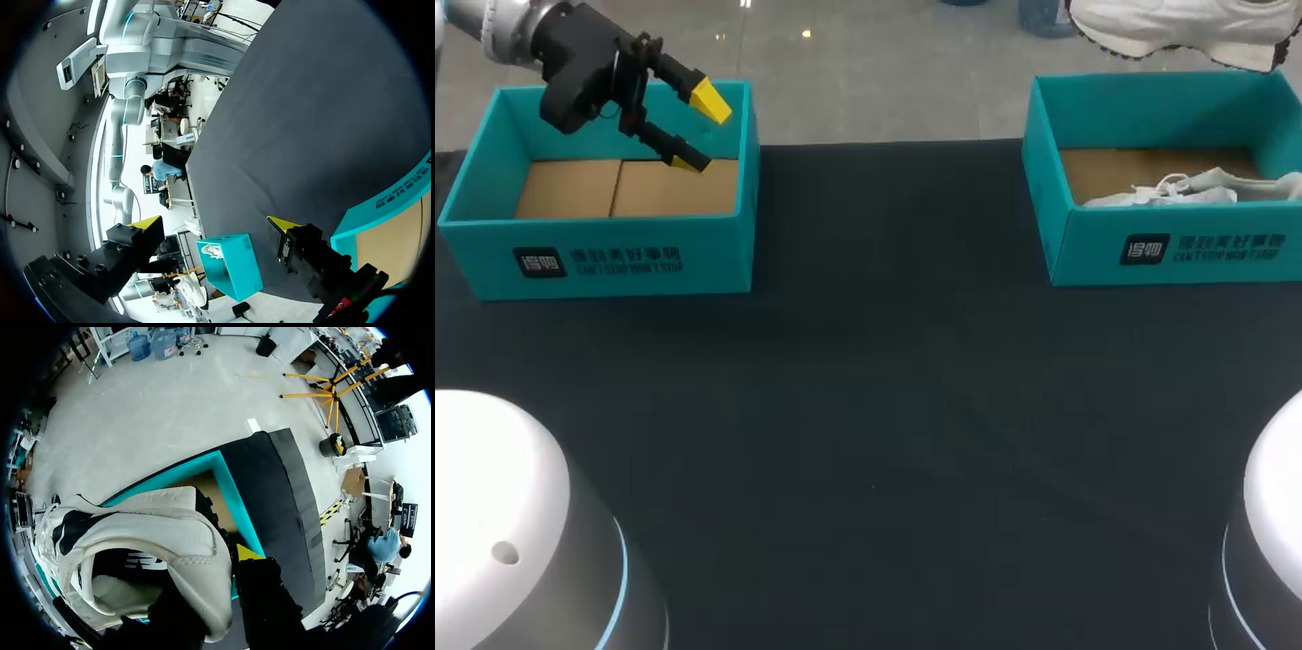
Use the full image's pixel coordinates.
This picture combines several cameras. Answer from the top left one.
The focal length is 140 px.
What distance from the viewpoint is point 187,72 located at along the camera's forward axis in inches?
32.36

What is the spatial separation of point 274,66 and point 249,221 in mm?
590

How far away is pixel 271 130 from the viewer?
425 millimetres

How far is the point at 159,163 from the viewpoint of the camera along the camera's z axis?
8.096ft

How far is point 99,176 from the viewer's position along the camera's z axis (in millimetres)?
2726

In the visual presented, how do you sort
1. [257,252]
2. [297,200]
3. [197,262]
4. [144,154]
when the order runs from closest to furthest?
[297,200], [257,252], [197,262], [144,154]

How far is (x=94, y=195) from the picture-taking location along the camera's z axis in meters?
2.242

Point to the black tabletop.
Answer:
(317, 121)

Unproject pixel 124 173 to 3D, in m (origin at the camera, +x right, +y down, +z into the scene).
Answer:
(-2.270, 0.301, 3.058)

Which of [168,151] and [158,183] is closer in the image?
[168,151]

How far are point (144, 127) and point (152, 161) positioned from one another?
1.191 meters

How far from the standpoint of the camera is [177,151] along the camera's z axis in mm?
2426

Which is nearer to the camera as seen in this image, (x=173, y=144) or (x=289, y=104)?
(x=289, y=104)

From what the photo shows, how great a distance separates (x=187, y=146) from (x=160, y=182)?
1.116 metres

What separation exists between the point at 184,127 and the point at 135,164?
5.720ft

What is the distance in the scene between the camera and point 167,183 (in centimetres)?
266.7

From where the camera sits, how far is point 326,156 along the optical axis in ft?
0.881

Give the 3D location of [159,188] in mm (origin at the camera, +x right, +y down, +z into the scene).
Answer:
(-1294, 619, 3120)
